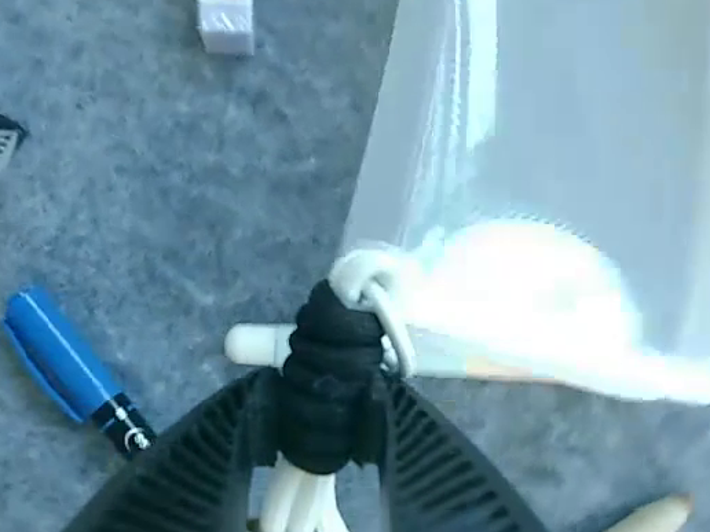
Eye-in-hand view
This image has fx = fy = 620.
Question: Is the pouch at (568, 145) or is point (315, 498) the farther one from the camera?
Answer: pouch at (568, 145)

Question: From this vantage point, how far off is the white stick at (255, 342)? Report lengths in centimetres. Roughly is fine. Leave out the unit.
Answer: 18

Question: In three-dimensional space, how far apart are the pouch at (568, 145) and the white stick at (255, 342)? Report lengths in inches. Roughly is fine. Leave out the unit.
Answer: 5

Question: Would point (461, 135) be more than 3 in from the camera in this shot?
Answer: yes

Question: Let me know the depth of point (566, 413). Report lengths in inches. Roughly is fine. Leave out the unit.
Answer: 8

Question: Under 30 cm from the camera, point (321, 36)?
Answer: yes

